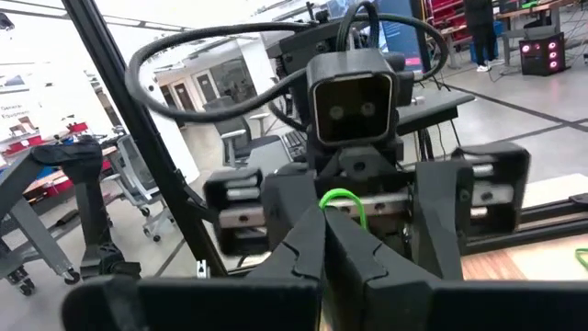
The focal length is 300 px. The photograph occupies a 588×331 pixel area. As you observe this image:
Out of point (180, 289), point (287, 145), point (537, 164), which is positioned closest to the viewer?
point (180, 289)

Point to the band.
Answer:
[342, 195]

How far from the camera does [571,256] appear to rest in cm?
46.2

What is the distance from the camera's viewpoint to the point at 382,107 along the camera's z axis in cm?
15.3

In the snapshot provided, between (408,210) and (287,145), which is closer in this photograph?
(408,210)

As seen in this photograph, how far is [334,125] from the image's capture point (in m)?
0.158

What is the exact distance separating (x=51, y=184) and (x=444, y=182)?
4.604m

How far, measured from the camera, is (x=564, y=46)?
3922 mm

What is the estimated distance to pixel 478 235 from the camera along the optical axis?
0.174 metres

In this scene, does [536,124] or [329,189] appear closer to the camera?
[329,189]

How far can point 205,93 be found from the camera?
493.7 centimetres

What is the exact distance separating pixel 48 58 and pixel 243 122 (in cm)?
287.7

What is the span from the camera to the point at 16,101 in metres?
3.648

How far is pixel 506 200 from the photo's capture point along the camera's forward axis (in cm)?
16.3

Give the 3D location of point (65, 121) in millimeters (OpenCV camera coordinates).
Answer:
(-3022, -595, 3909)

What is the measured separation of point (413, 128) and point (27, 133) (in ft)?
15.436

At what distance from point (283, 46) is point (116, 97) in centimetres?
40.1

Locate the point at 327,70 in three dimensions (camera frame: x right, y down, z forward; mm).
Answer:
(17, -48, 149)
